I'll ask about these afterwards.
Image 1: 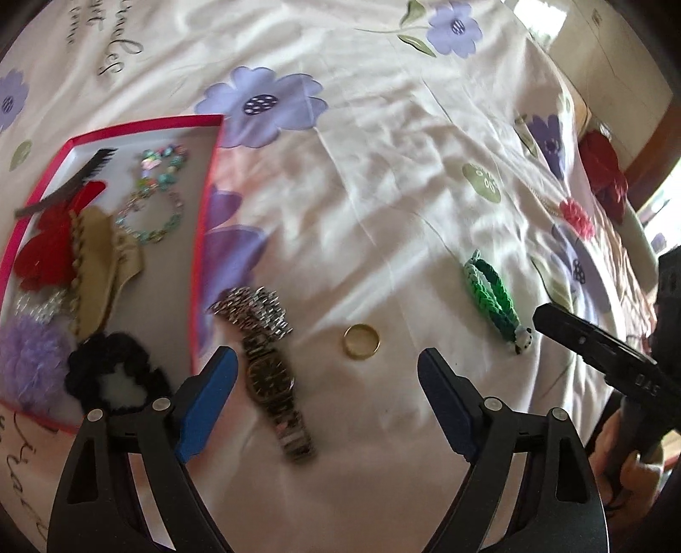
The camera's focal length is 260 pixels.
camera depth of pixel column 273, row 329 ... 6.3 inches
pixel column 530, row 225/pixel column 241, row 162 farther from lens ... pixel column 530, row 225
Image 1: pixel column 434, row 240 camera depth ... 8.3 inches
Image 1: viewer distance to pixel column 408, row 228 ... 8.3 inches
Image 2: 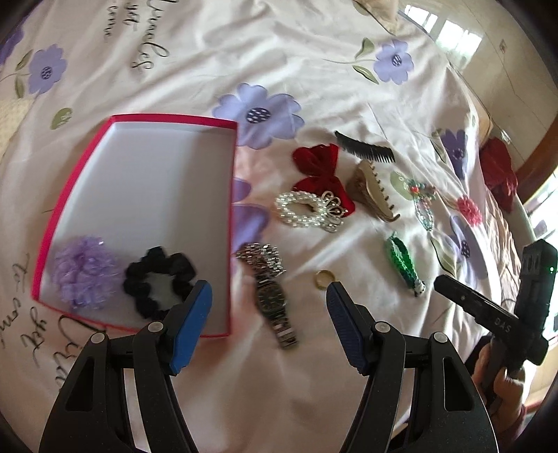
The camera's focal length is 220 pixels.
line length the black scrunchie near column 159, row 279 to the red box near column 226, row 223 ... 3.6 inches
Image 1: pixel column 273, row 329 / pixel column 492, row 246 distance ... 8.5 inches
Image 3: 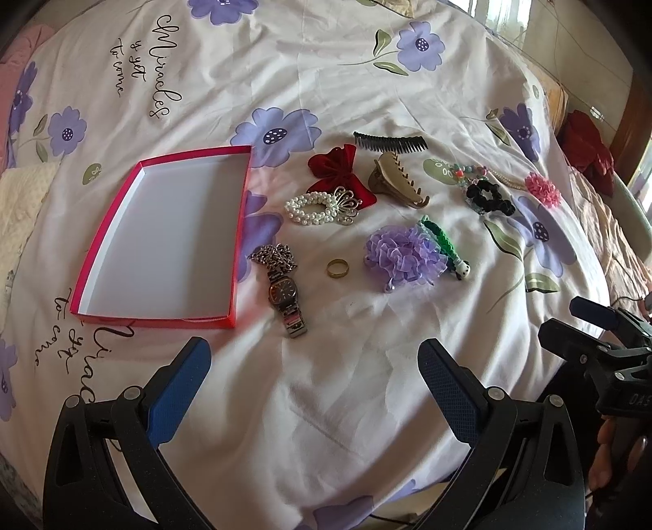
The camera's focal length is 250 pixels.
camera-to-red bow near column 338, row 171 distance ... 13.0 inches
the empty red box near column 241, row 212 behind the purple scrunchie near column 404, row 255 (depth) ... 1.7 inches
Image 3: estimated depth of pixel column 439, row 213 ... 11.9 inches
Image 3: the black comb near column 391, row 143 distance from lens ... 15.1 inches
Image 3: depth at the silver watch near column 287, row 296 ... 9.7 inches
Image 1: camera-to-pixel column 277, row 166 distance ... 9.1 inches
